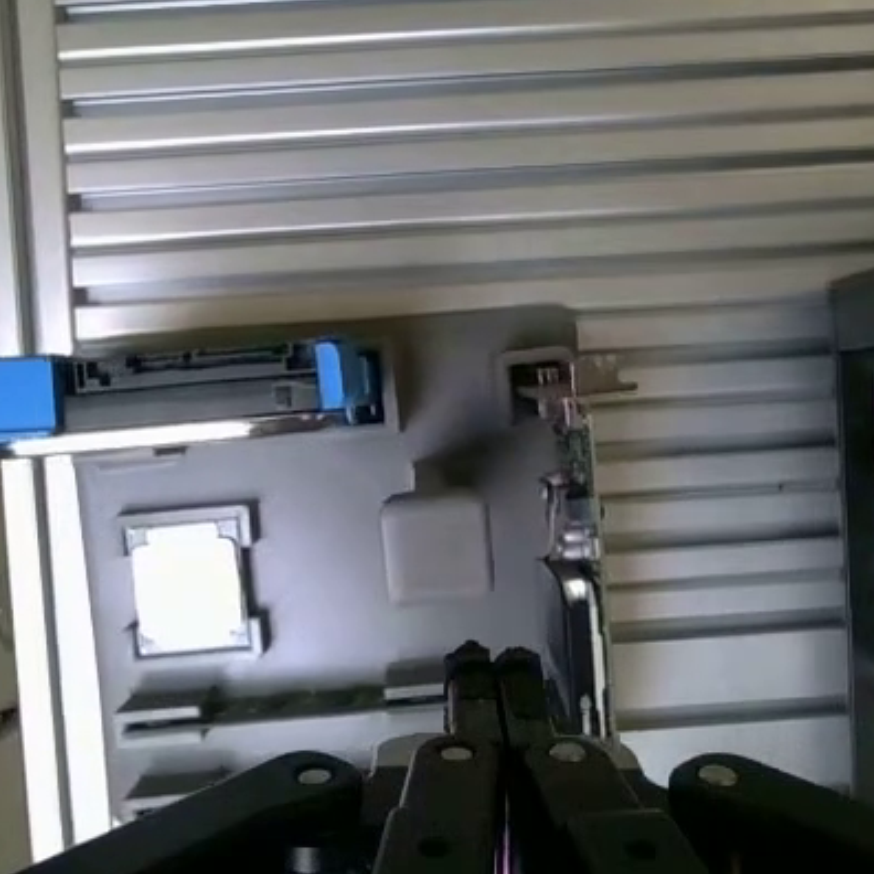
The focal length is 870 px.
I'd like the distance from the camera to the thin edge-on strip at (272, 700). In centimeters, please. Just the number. 36.9
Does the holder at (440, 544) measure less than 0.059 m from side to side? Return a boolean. True
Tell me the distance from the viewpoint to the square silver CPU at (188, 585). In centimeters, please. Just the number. 35.5
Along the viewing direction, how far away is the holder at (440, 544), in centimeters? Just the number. 22.9
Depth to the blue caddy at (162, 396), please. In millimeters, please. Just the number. 218
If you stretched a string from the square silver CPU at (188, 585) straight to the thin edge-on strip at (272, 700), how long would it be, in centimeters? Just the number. 6.2
